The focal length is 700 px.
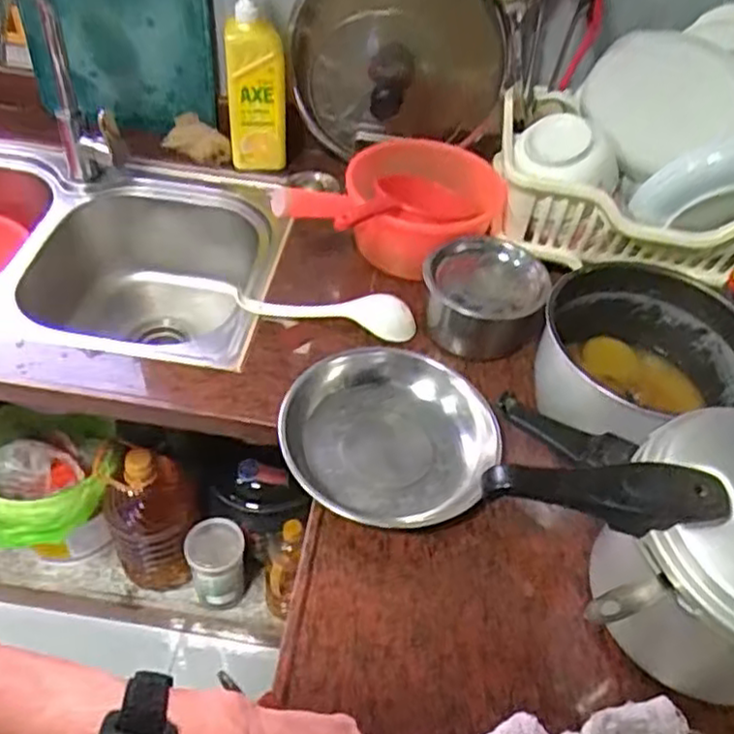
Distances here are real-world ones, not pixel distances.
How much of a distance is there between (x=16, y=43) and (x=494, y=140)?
0.71 m

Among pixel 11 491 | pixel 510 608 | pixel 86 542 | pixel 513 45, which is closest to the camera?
pixel 510 608

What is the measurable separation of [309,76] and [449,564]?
0.80m

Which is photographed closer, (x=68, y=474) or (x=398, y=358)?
(x=398, y=358)

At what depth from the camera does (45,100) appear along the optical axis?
1019 millimetres

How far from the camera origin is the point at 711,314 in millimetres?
848

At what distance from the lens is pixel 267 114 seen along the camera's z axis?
43.57 inches

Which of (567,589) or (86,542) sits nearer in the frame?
(567,589)

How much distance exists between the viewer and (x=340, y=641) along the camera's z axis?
628 millimetres

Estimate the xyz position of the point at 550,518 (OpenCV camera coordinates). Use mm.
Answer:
(194, 160, 742)

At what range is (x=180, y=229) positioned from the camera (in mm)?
1151

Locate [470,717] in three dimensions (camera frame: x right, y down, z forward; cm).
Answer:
(8.8, 29.7, 59.5)

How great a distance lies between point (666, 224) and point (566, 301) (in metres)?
0.19

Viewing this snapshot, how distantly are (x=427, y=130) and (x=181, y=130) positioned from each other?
14.81 inches

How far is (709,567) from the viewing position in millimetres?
516

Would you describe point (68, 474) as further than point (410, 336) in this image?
Yes

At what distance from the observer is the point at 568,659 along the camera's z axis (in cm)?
63.2

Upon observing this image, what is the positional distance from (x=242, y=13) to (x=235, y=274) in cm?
39.7

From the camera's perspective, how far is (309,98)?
1.18 meters

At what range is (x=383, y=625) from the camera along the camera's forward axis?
64.1cm

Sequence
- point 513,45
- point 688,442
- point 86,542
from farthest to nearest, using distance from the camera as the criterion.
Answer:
point 86,542 → point 513,45 → point 688,442

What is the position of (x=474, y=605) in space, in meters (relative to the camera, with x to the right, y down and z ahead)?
(0.102, 0.227, 0.666)

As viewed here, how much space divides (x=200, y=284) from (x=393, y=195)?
1.361 feet
